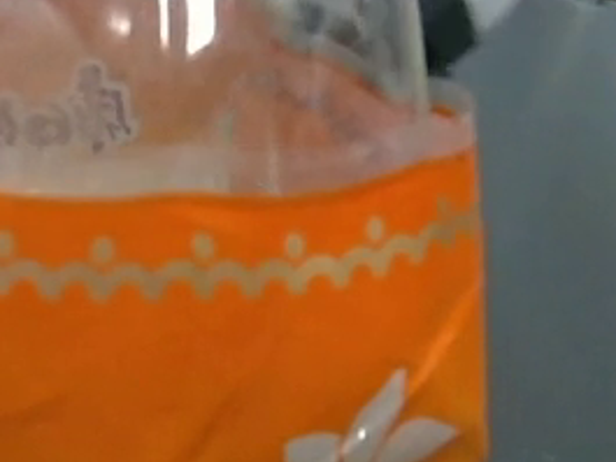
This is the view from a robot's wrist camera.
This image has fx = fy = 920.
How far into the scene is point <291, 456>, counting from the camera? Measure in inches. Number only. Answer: 2.5
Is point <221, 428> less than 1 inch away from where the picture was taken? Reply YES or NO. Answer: NO
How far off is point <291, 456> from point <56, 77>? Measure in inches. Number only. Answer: 1.2
